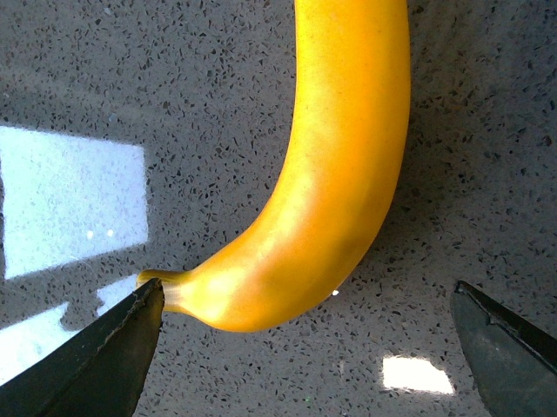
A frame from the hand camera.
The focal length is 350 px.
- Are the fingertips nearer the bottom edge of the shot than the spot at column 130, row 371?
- no
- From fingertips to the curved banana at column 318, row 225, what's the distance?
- 0.8 inches
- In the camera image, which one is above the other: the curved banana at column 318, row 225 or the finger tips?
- the curved banana at column 318, row 225
